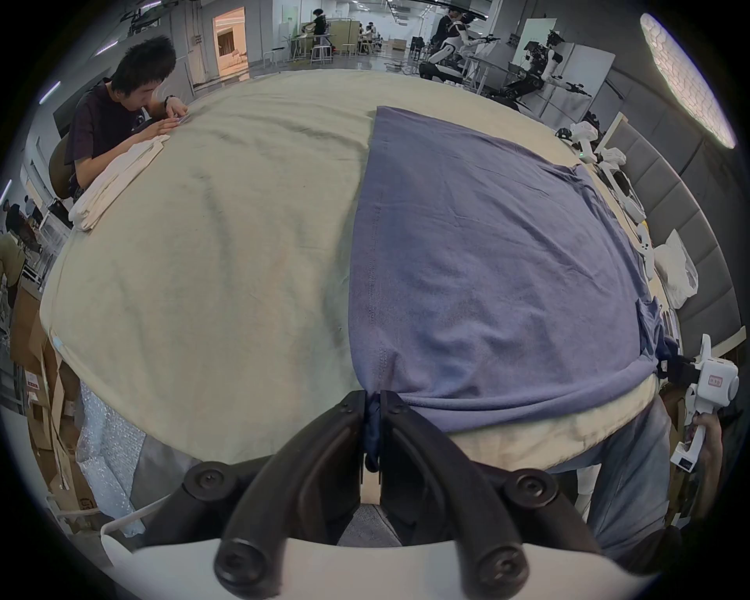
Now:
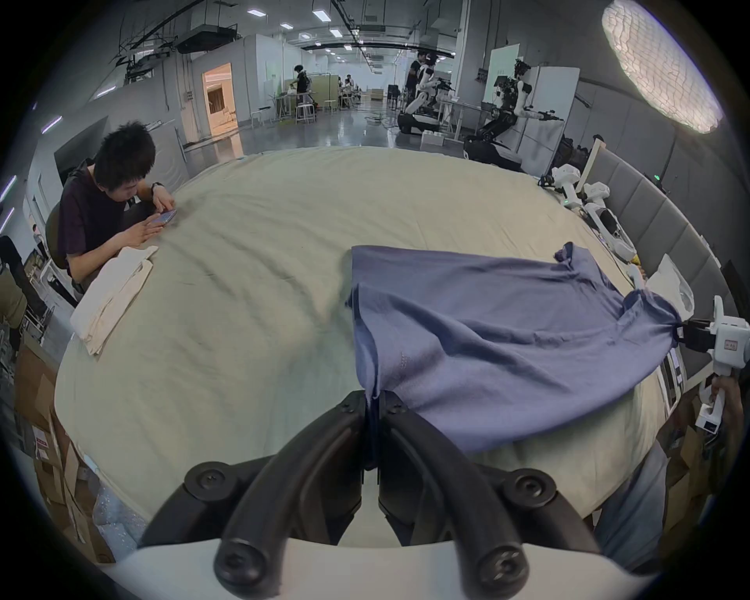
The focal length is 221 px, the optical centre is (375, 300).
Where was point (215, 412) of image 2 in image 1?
[201, 226]
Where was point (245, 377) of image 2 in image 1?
[243, 192]
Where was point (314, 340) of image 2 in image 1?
[323, 164]
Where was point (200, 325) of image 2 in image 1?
[206, 168]
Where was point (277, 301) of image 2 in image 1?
[290, 143]
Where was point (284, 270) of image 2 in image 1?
[300, 127]
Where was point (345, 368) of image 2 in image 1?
[353, 182]
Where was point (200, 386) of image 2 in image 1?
[191, 209]
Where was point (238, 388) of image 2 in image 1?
[233, 201]
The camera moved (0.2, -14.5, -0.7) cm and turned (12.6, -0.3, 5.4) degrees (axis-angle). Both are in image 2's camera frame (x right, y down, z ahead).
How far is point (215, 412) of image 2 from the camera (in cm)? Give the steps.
Match in image 1: (201, 226)
Lens distortion: too large to triangulate
Depth by eye ≈ 18.6 cm
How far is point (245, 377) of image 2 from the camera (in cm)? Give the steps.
Match in image 1: (243, 192)
Lens distortion: too large to triangulate
Depth by eye ≈ 21.6 cm
